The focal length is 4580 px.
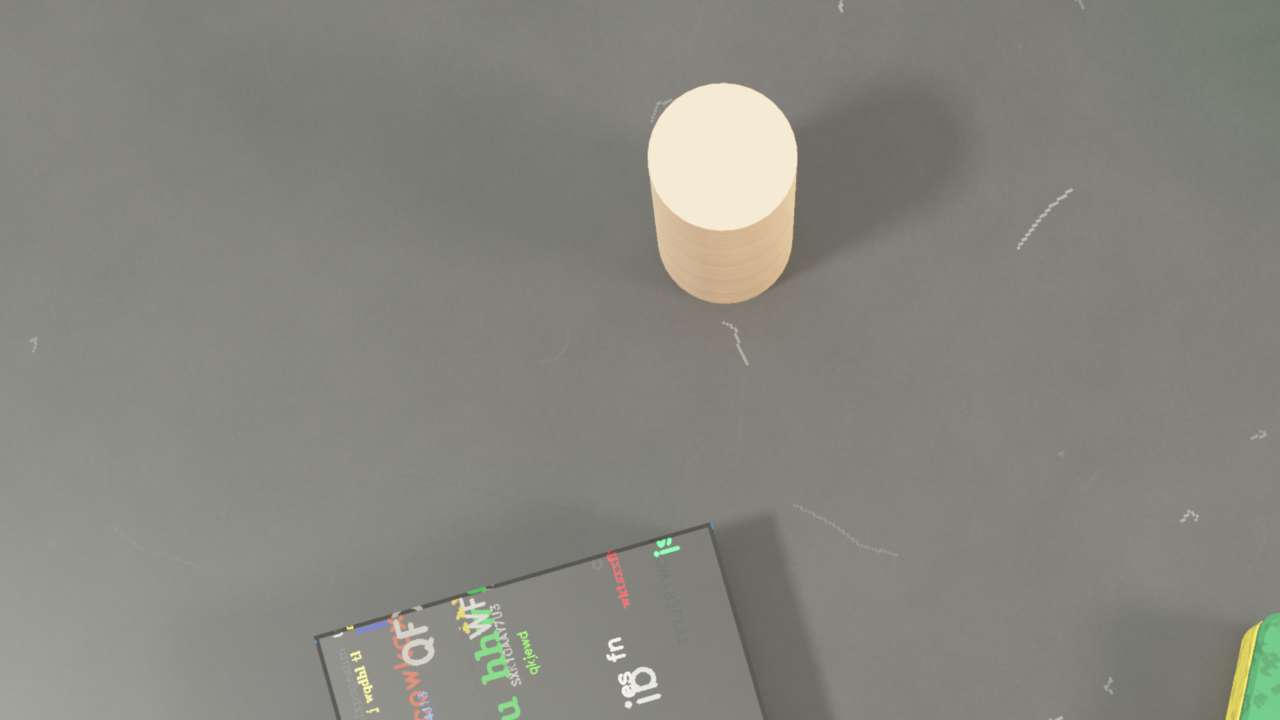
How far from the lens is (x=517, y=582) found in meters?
0.772

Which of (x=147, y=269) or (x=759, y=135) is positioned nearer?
(x=759, y=135)

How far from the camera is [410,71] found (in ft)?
2.668

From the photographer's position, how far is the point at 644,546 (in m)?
0.772

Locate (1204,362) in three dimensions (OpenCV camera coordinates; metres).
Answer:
(0.099, 0.000, 0.803)

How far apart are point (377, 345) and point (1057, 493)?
0.122m

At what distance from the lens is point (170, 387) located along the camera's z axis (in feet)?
2.647

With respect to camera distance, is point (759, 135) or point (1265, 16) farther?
point (1265, 16)

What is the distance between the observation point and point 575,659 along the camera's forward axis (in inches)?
30.31

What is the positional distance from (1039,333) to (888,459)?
35mm

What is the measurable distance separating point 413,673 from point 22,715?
0.076 metres

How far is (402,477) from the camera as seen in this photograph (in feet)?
2.637

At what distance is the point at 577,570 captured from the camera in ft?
2.532

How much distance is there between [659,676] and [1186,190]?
13.0cm

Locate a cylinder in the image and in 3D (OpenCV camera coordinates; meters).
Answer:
[723, 191], at (0.013, -0.027, 0.728)

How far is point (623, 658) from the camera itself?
30.30 inches

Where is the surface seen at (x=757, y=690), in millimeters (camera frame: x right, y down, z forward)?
(20, 55, 769)
